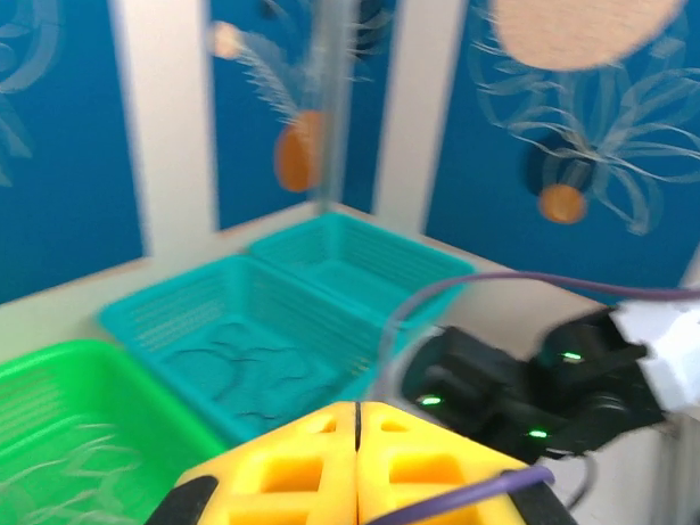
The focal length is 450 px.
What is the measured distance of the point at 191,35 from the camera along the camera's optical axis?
61.7cm

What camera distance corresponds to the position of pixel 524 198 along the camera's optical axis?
71.8 centimetres

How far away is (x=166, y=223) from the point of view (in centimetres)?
69.6

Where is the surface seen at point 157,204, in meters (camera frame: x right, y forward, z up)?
(-0.289, 0.671, 0.087)

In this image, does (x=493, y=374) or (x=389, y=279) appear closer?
(x=493, y=374)

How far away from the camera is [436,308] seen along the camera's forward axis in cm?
68.1

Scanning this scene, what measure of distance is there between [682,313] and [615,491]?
1.217ft

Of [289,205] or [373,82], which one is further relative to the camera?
[289,205]

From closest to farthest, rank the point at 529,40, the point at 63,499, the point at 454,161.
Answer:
the point at 63,499
the point at 529,40
the point at 454,161

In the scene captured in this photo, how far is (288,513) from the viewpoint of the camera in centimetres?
6.0

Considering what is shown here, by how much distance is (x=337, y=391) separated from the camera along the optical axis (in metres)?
0.62

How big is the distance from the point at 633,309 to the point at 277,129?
654 millimetres

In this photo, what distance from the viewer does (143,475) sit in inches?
19.49

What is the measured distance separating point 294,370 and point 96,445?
0.27 metres

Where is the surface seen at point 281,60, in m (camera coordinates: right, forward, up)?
(-0.117, 0.760, 0.344)

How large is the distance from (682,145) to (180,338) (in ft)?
2.48

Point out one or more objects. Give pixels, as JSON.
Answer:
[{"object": "purple arm cable", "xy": [446, 501]}]

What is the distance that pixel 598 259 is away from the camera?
2.215 ft
